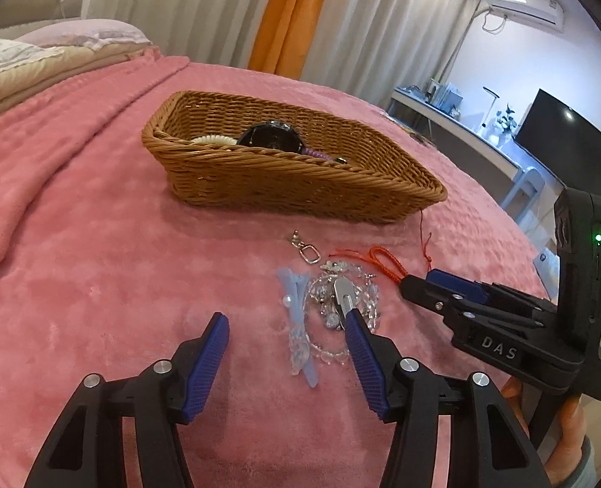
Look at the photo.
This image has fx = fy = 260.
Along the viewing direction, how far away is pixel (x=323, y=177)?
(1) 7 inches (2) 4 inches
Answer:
(1)
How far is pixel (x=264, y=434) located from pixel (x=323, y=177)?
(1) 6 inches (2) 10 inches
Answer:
(1)
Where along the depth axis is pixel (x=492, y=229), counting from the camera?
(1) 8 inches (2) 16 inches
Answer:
(2)
